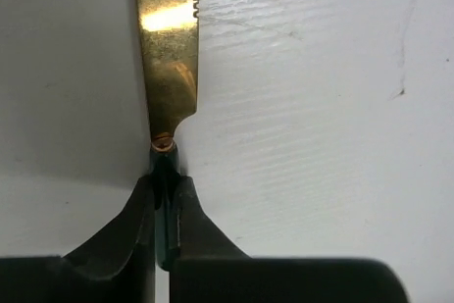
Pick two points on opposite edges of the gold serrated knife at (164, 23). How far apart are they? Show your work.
True span ≈ 1.5 cm
Edges: (139, 25), (197, 21)
Apparent span = √((197 − 139)² + (25 − 21)²) = 58 px
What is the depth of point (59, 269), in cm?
3.4
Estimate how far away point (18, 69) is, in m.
0.106
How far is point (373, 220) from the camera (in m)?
0.203
